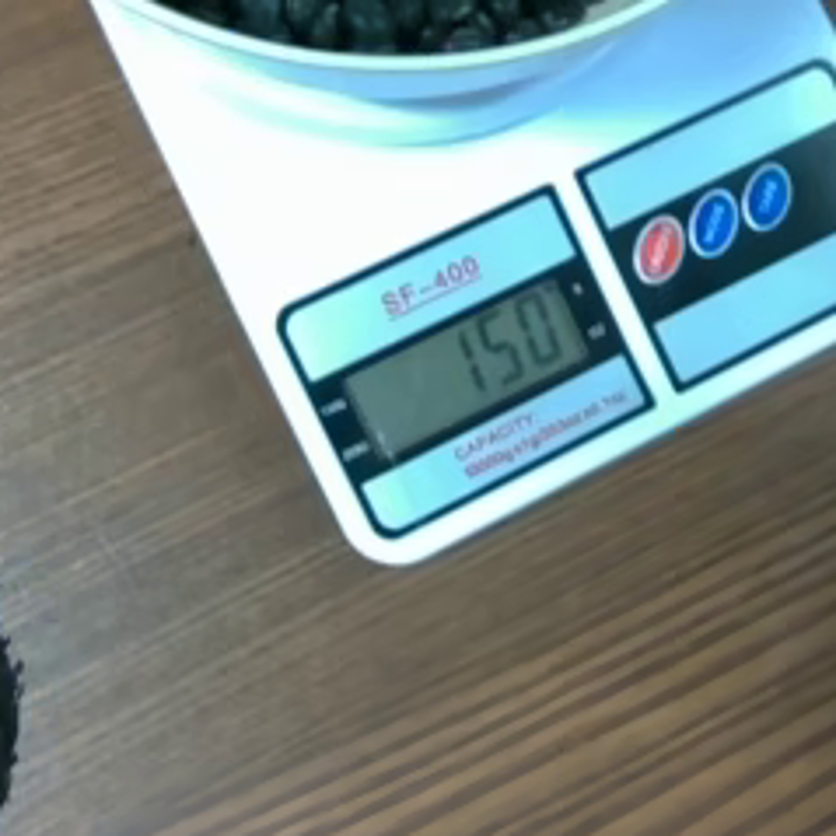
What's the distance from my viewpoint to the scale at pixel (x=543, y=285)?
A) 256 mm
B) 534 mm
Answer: A) 256 mm
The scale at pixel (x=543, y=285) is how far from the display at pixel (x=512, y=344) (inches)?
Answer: 0.6 in.
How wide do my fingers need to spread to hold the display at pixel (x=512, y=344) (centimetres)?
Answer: 1.9 cm.
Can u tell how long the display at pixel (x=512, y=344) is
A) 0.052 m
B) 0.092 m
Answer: A) 0.052 m
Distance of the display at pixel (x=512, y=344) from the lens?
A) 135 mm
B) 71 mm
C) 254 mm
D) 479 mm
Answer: C) 254 mm
